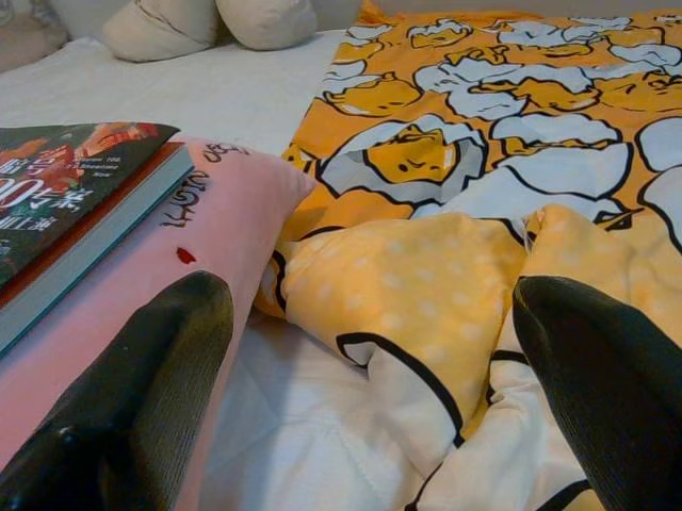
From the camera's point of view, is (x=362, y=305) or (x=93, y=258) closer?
(x=93, y=258)

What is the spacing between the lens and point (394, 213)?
1.271 ft

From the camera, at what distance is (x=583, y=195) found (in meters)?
0.390

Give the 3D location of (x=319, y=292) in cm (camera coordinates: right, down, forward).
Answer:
(-1.4, 2.5, 27.0)

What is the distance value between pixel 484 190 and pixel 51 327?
1.187ft

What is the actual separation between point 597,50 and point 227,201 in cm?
75.9

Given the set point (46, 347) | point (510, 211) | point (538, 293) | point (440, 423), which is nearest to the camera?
point (538, 293)

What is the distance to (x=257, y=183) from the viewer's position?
0.292m

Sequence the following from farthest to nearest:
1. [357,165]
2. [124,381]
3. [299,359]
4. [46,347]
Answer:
[357,165] → [299,359] → [46,347] → [124,381]

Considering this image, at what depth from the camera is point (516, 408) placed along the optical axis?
0.684 ft

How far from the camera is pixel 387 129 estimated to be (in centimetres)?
53.6

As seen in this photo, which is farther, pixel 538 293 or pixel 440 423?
pixel 440 423

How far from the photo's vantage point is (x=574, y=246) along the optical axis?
10.02 inches

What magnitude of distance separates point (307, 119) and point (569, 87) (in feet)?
1.219

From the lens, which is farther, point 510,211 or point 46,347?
point 510,211

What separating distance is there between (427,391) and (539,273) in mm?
92

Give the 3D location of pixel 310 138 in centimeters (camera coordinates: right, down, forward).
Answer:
(-3.9, -14.1, 54.0)

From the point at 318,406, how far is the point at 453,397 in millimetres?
81

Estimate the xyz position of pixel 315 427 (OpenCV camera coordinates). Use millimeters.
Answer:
(-14, 99, 243)

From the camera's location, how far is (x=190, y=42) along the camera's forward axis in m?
0.940

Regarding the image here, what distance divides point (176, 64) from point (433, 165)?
68.0 centimetres

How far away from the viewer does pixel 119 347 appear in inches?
2.71

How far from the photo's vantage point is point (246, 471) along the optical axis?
228mm
